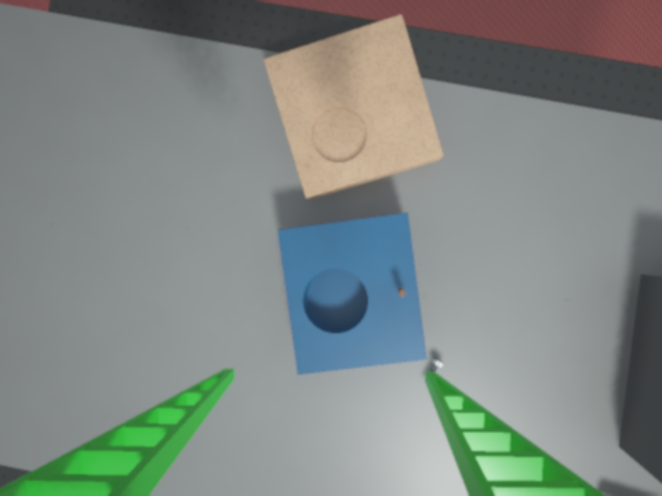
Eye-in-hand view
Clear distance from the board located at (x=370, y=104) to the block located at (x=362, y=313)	1 inch
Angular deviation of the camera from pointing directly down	7 deg
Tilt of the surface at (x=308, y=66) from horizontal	0 deg
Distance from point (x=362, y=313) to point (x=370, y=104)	6 inches
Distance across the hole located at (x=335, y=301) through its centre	2 inches
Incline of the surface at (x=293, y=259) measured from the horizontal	0 deg
